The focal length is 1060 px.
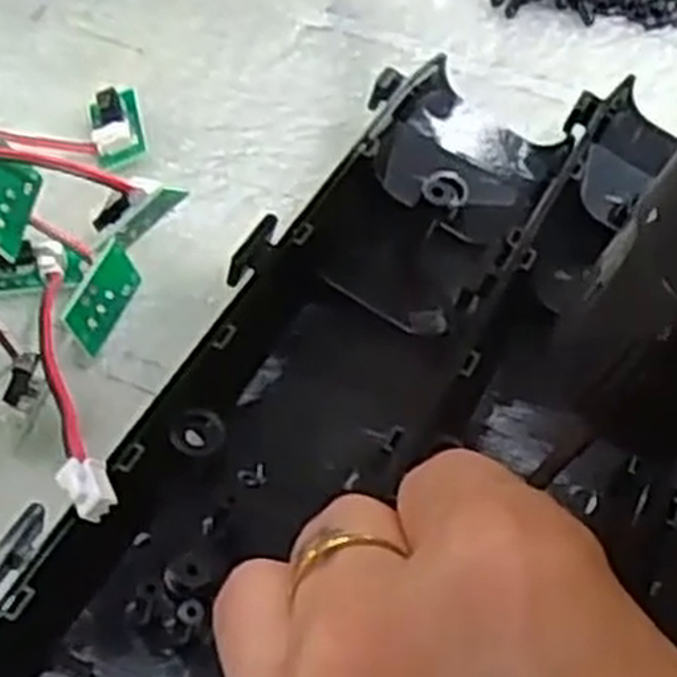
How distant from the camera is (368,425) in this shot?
25.1 cm

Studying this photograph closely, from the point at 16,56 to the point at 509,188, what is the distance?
0.528 ft

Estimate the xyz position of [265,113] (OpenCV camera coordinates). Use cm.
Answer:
(-2.1, -6.7, 33.3)

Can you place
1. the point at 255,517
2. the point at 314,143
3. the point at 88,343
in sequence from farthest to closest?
1. the point at 314,143
2. the point at 88,343
3. the point at 255,517

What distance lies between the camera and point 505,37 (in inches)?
14.26

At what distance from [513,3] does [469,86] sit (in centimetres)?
4.8

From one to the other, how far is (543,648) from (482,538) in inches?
0.62

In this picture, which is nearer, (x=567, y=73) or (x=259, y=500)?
(x=259, y=500)

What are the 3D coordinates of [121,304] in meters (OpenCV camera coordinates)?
(-0.054, -0.008, 0.277)

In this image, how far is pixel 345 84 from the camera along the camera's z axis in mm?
342

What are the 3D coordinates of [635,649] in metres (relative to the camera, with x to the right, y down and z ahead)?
(0.037, 0.039, 0.126)

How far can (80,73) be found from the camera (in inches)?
13.56

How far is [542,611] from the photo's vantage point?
0.124m

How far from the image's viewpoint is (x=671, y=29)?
1.201 ft

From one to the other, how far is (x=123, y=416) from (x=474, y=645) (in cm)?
15.2

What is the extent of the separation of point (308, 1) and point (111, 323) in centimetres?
15.3

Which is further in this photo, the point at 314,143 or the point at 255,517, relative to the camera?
the point at 314,143

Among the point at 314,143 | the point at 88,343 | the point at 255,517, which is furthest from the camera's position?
the point at 314,143

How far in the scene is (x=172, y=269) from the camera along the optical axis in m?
0.291

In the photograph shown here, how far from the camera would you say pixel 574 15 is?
367 millimetres

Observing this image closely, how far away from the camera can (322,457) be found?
246mm
